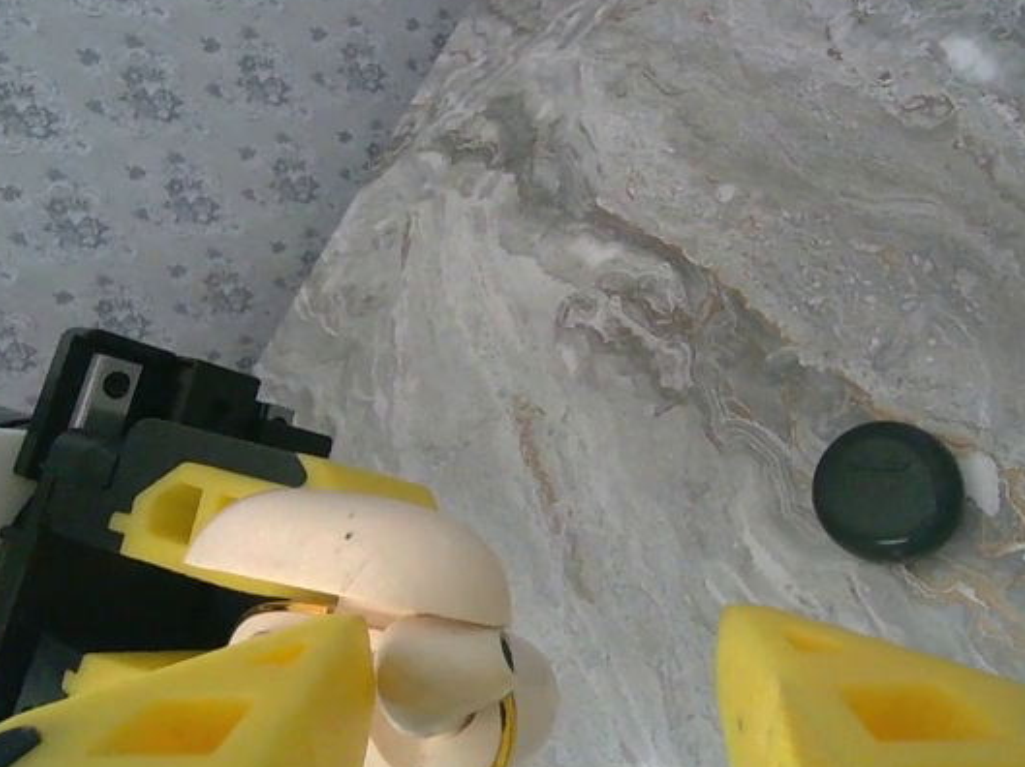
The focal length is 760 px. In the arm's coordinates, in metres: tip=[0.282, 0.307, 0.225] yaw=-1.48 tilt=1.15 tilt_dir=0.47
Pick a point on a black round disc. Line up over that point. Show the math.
Black round disc: at (888, 483)
Spot straight below the gripper: (976, 751)
Offset right in the image ≈ 0.001 m
Offset up in the image ≈ 0.080 m
Image right, in the arm's axes = (cos(yaw), sin(yaw)) = (cos(-1.48), sin(-1.48)) = (0.091, -0.996)
Image up, in the arm's axes = (-sin(yaw), cos(yaw)) = (0.996, 0.091)
Move = offset right * image right + offset up * image up = 0.001 * (0.091, -0.996) + 0.080 * (0.996, 0.091) = (0.080, 0.006) m
Goal = tip + move = (0.282, 0.307) + (0.080, 0.006) = (0.362, 0.313) m
Distance to move = sqrt(0.080^2 + 0.006^2) = 0.080 m
Lined up before moving (within 0.02 m)? 0.080 >= 0.02, so no
